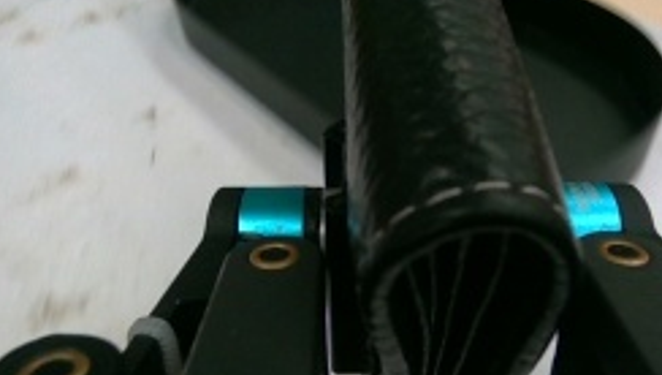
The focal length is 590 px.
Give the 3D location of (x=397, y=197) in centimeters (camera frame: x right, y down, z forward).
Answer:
(0.7, 0.1, 6.5)

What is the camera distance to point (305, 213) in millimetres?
93

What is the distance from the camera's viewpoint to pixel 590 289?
0.070 m

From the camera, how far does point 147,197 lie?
26.2 cm

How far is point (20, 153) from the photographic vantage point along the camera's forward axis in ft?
0.957

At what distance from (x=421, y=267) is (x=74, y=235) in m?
0.216

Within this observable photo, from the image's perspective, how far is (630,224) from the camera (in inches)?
3.33

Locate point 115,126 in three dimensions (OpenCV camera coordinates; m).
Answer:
(-0.106, -0.030, 0.300)

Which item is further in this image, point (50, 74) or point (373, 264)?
point (50, 74)

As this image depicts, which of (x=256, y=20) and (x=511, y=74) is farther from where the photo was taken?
(x=256, y=20)

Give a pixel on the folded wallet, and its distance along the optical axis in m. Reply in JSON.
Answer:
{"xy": [446, 145], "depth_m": 0.067}

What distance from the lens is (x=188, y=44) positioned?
348mm

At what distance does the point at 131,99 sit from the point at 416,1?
257 mm

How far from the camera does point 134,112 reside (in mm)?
307

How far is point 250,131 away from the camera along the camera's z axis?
0.941 ft

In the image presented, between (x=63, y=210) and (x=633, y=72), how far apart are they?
10.41 inches

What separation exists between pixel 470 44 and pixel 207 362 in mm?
52

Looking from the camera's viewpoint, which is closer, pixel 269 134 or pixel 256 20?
pixel 269 134
